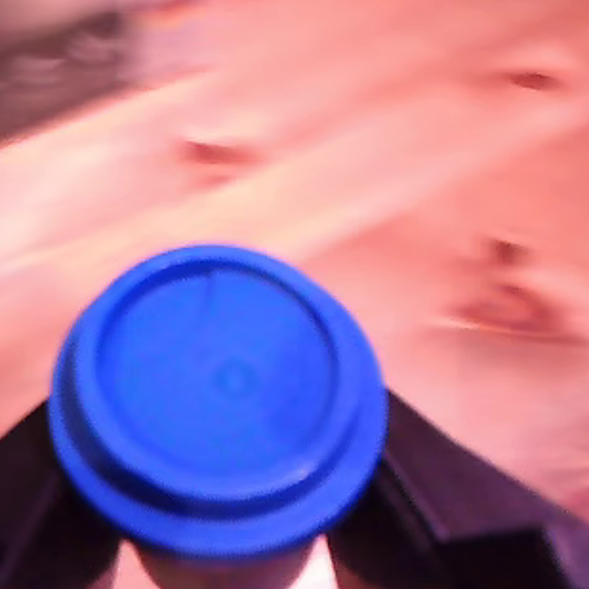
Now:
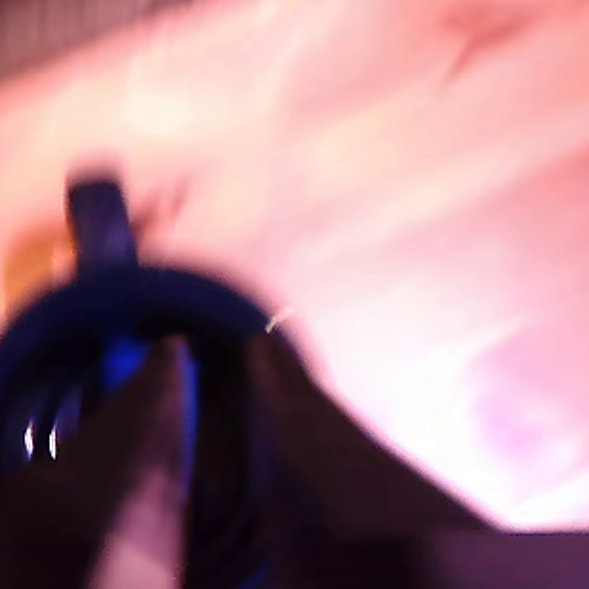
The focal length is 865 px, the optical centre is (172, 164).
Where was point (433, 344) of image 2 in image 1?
hidden
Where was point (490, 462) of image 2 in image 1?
hidden
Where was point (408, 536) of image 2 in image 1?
on the gripper
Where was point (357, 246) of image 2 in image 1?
hidden
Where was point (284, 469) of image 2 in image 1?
on the gripper
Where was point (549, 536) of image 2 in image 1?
on the gripper
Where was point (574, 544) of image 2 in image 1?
on the gripper
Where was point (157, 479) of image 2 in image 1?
on the gripper
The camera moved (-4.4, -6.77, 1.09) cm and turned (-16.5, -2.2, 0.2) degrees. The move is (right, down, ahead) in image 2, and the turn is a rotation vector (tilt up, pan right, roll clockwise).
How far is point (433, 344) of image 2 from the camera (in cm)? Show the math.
Same point in image 1: hidden, so can't triangulate
Depth ≈ 30.0 cm
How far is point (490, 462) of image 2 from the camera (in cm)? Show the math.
Same point in image 1: hidden, so can't triangulate
Depth ≈ 28.6 cm
